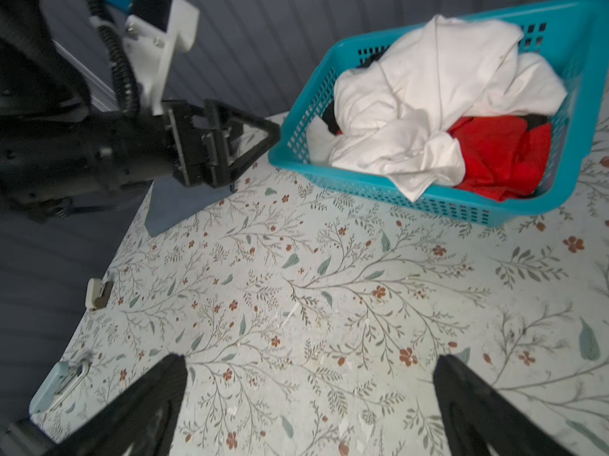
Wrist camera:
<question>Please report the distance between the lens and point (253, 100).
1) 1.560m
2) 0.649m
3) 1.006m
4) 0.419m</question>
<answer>2)</answer>
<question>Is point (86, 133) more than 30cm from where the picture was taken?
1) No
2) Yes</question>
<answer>1)</answer>
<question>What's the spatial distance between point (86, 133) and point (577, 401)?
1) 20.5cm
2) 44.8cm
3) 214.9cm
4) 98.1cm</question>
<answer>2)</answer>
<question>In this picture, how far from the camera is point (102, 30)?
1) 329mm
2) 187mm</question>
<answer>2)</answer>
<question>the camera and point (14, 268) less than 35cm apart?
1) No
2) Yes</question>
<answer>1)</answer>
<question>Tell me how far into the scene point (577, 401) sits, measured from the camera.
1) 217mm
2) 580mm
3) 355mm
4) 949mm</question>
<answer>1)</answer>
